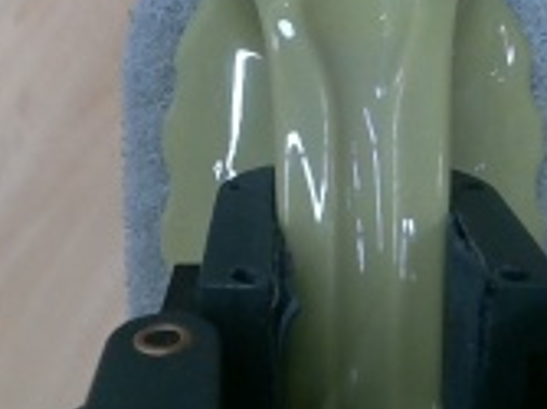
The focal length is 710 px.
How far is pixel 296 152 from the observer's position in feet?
0.302

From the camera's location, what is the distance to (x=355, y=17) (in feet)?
0.307

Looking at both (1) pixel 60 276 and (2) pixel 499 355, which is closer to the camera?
(2) pixel 499 355

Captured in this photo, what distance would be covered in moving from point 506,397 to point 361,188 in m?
0.030

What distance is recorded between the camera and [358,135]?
0.091m

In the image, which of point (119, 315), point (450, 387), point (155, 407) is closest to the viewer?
point (155, 407)

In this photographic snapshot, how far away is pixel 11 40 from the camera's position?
0.315 metres

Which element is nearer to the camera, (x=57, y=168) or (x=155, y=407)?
(x=155, y=407)

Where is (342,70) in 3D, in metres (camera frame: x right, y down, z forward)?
(0.009, -0.018, 0.093)

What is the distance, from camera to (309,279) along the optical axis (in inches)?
3.57

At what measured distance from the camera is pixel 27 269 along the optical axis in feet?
0.973

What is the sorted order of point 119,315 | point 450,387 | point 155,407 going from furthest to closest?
1. point 119,315
2. point 450,387
3. point 155,407

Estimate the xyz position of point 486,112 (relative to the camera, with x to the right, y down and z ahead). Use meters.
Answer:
(0.033, -0.014, 0.109)

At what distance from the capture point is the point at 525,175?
11.3cm

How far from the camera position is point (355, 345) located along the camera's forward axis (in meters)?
0.090

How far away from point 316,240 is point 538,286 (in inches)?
1.10

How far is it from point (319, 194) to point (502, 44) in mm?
42

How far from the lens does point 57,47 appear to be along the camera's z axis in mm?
307

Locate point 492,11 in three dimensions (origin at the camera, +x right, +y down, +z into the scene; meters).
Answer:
(0.033, -0.029, 0.107)

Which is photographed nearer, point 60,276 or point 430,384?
point 430,384

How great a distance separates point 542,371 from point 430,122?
33mm

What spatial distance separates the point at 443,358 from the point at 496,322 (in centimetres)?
1.5

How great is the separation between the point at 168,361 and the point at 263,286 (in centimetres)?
1.4
